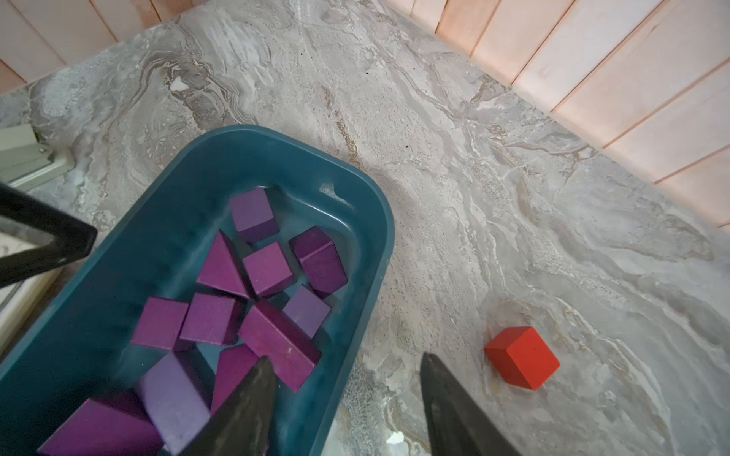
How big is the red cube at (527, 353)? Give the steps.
Actual size ≈ 4.1 cm
Endpoints: (500, 375), (544, 341)
Size in the image = sqrt((544 - 500)^2 + (375 - 341)^2) = 56 px
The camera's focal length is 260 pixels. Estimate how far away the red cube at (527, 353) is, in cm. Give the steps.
Distance = focal length * actual size / size in the image = 260 * 4.1 / 56 = 19.0 cm
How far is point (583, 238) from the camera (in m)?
0.257
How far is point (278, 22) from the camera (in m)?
0.348
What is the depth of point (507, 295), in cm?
23.0
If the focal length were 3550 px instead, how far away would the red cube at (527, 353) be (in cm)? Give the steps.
Distance = focal length * actual size / size in the image = 3550 * 4.1 / 56 = 259.9 cm
